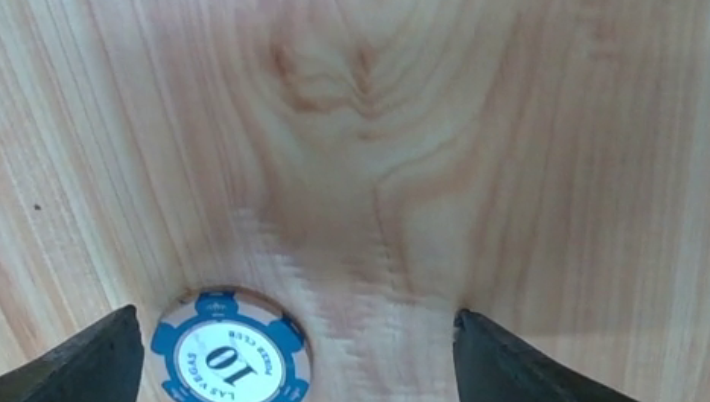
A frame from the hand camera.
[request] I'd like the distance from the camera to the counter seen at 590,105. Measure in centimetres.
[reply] 12.9
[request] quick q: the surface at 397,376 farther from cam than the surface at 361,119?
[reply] Yes.
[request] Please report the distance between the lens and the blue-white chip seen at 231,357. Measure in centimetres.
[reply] 15.5
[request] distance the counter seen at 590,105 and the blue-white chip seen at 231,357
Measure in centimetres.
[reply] 9.6
